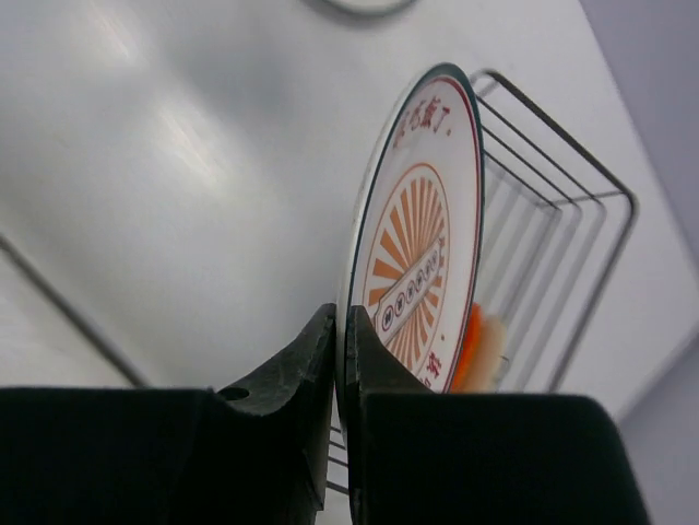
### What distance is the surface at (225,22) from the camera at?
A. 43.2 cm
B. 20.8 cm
A

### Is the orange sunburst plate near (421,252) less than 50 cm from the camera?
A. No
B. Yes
B

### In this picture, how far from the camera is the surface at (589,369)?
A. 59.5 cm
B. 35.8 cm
A

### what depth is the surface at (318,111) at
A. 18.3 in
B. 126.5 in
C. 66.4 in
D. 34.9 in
A

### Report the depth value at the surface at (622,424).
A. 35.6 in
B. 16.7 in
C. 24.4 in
C

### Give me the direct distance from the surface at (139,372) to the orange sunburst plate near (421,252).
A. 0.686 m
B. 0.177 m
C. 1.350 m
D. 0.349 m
D

